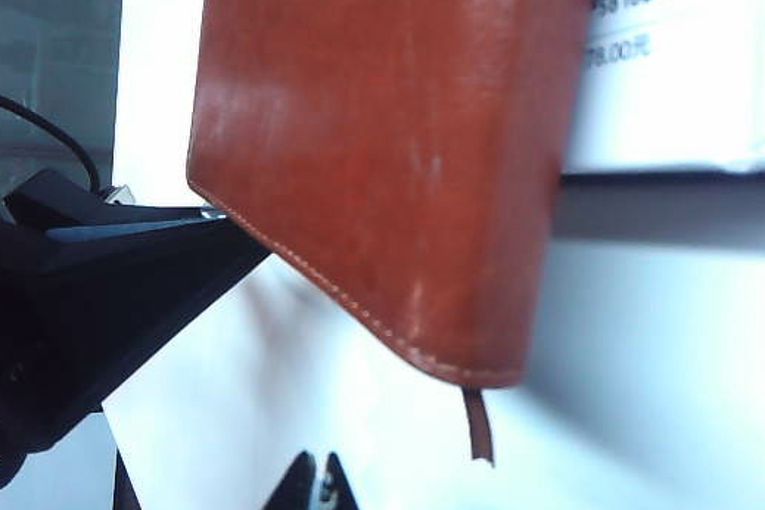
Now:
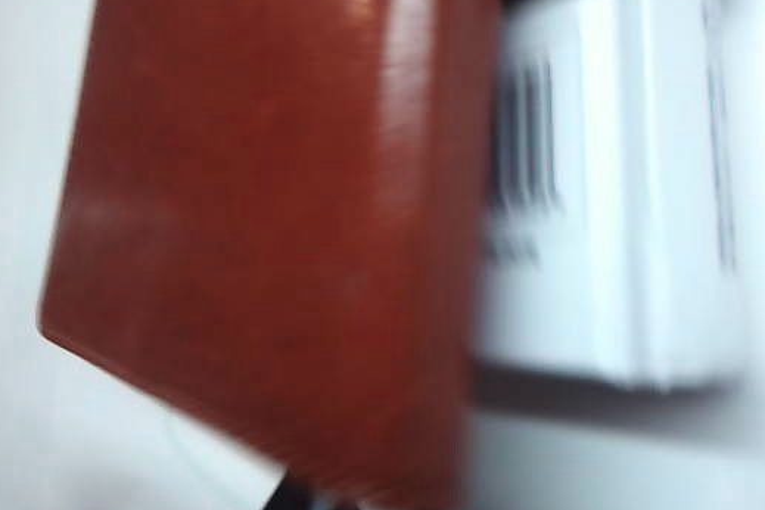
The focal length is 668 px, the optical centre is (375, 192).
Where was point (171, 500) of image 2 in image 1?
[308, 340]
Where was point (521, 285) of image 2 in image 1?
[627, 83]
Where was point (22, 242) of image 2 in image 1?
[184, 120]
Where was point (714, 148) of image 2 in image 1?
out of view
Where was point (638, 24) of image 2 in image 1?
out of view
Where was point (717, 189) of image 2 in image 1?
out of view
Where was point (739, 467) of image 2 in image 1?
out of view
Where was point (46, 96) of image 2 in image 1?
out of view
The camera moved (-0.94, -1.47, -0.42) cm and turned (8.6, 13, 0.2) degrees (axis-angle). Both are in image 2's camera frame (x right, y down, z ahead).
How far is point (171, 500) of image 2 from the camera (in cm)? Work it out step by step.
In image 1: (308, 340)
Lens distortion: small
With the camera's turn undone = (308, 340) rotated by (-8.6, -13, -0.2) degrees = (142, 462)
Shift in y = 462 − 500 = -38 px
Pixels from centre = 462 − 192 = 270 px
Depth = (focal length × move down − pixels from centre × move ahead) / shift = (668 × (-1.47) − 270 × (-0.42)) / (-38) = (-981.96 − (-113.4)) / (-38) = -868.56 / (-38) = 22.9 cm
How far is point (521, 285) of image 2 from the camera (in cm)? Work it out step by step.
In image 1: (627, 83)
Lens distortion: small
With the camera's turn undone = (627, 83) rotated by (-8.6, -13, -0.2) degrees = (463, 187)
Shift in y = 187 − 285 = -98 px
Pixels from centre = 187 − 192 = -5 px
Depth = (focal length × move down − pixels from centre × move ahead) / shift = (668 × (-1.47) − (-5) × (-0.42)) / (-98) = (-981.96 − 2.1) / (-98) = -984.06 / (-98) = 10.0 cm
